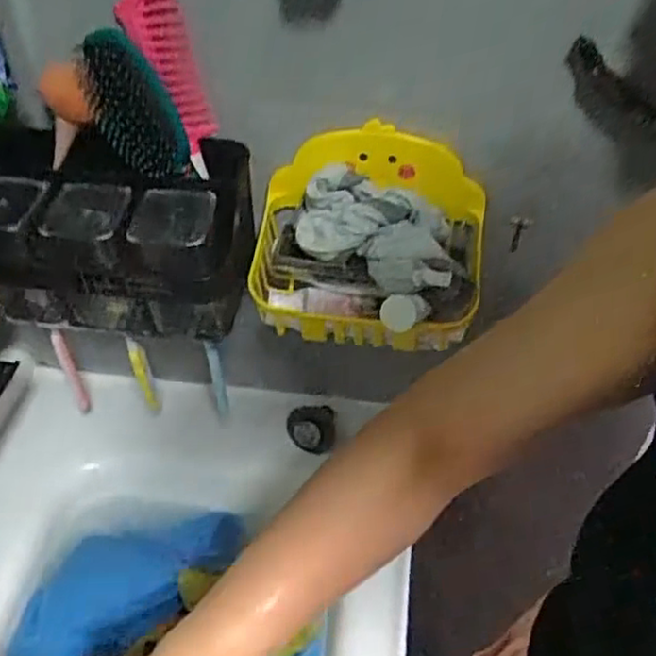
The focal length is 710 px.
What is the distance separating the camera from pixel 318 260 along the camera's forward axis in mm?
583

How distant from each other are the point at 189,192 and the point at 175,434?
34.3 centimetres

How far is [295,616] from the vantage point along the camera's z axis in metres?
0.42

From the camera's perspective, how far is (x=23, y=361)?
86.8 cm

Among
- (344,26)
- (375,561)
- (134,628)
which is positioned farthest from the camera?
(134,628)

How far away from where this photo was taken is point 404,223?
58.3 centimetres

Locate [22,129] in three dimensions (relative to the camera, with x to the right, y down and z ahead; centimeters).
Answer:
(-27.8, -18.0, 63.8)

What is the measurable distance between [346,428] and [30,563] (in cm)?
35.2

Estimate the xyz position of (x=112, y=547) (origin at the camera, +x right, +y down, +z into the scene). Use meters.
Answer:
(-0.227, 0.232, 0.741)

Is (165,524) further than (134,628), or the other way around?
(165,524)

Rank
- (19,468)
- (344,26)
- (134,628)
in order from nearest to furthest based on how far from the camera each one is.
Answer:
(344,26) → (134,628) → (19,468)

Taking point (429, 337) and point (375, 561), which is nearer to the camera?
point (375, 561)

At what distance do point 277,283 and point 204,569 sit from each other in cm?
30.6

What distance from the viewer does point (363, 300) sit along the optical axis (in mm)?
611

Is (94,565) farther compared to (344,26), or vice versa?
(94,565)

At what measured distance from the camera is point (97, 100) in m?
0.54

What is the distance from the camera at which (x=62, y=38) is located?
0.67 metres

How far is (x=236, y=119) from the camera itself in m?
0.59

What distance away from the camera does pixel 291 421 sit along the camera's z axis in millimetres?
769

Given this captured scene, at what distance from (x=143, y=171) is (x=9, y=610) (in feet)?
1.45

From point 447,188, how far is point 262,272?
0.567 ft

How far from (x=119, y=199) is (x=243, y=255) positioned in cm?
10.9

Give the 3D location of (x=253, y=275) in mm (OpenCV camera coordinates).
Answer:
(-63, -45, 598)
